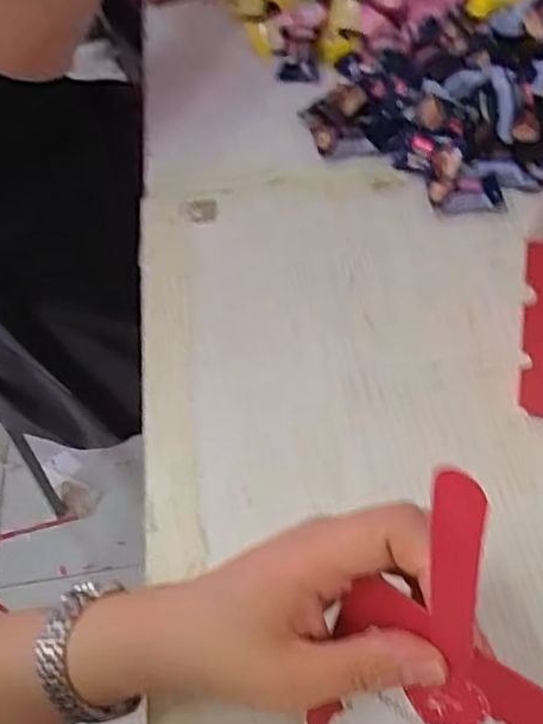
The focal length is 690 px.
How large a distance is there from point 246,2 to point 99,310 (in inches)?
13.04

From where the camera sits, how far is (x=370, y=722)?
23.7 cm

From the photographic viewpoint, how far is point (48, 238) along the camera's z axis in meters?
0.790

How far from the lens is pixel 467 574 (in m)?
0.165

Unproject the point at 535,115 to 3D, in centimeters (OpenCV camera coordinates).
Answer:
(19.7, -17.4, 53.1)

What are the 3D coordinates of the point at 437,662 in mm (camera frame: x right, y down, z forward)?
(52, 96, 201)

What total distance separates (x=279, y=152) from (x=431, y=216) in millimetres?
144

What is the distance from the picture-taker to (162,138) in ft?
2.152

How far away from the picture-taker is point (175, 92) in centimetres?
72.0

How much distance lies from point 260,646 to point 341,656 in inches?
1.10

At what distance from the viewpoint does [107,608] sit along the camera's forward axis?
0.283 meters

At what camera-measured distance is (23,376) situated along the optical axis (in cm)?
92.2

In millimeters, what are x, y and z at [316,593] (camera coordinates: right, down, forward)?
(14, 76, 216)

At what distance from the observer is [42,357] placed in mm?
889

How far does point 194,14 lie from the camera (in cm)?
79.4
